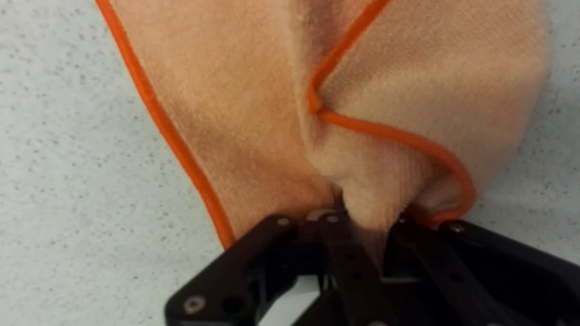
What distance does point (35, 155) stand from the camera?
0.551 ft

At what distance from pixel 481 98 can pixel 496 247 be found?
0.06 metres

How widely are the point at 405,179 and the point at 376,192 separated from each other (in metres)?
0.01

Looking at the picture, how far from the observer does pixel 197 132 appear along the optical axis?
0.14 meters

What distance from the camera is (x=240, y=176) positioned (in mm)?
149

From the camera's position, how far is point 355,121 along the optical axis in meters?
0.13

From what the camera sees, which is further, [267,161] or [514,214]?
[514,214]

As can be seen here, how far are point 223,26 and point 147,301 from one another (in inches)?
6.96

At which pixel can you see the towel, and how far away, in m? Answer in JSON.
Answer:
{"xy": [244, 90], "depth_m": 0.138}

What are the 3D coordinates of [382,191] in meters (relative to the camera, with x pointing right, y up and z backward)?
(0.036, -0.011, -0.131)

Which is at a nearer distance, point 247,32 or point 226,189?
point 247,32

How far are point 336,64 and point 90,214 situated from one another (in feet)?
0.51

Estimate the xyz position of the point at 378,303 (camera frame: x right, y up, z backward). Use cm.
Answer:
(2.0, -3.2, -7.7)

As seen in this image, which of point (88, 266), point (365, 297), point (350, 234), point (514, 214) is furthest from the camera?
point (88, 266)

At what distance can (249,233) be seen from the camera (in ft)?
0.38

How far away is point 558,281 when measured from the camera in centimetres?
9.3

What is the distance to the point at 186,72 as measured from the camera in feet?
0.45

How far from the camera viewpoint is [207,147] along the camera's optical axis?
0.482 feet
